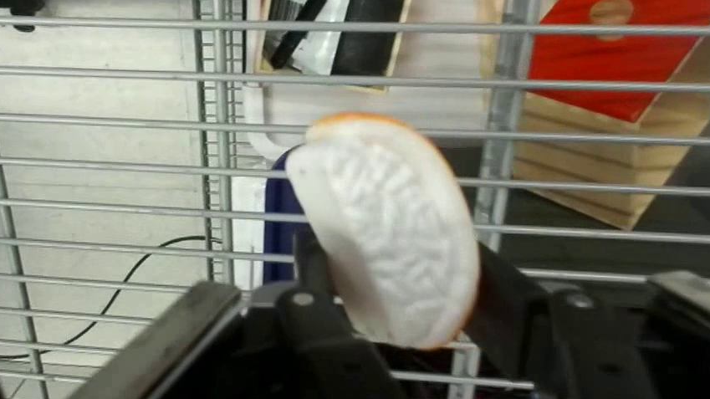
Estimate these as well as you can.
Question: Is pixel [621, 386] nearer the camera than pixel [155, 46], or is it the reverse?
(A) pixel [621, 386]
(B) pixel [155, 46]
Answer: A

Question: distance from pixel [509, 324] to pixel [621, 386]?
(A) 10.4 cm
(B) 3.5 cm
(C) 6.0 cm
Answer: B

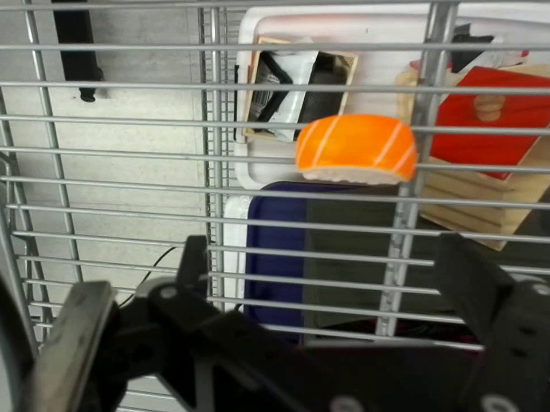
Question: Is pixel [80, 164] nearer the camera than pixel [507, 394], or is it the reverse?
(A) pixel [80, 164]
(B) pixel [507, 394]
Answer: B

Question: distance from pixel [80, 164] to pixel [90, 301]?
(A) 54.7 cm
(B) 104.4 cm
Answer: B

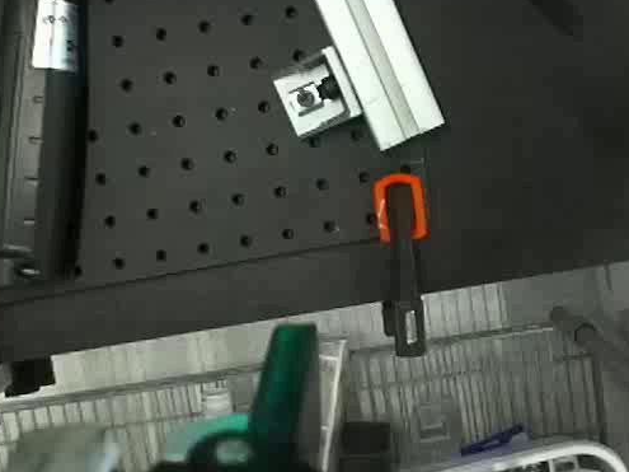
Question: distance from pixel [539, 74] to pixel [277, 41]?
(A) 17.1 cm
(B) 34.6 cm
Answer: A

